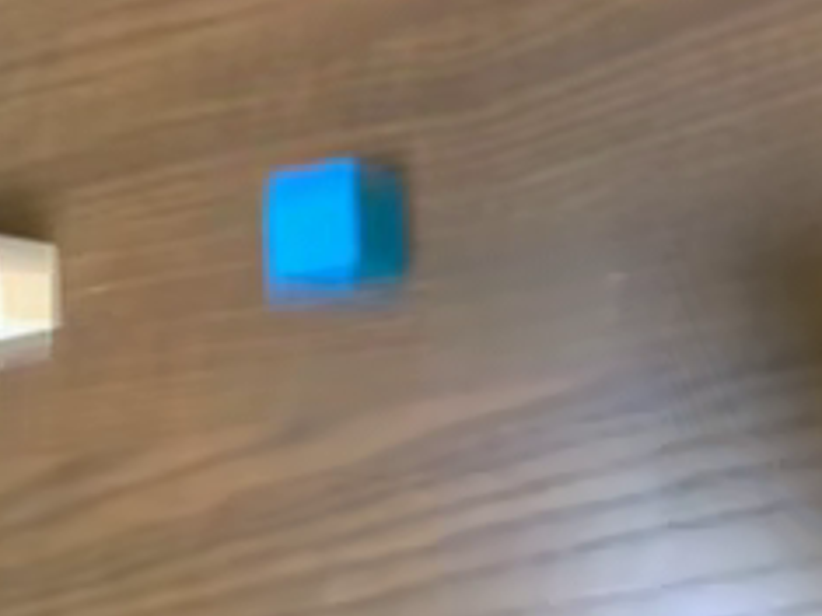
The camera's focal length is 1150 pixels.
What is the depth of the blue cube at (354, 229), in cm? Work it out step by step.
True span ~ 3.4 cm
Opposite edges: (267, 229), (404, 229)
Span in pixels = 404 - 267 = 137 px
Distance = focal length * true span / span in pixels = 1150 * 3.4 / 137 = 28.5 cm
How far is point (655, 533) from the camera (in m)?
0.259
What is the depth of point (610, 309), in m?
0.271
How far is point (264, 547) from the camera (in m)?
0.301
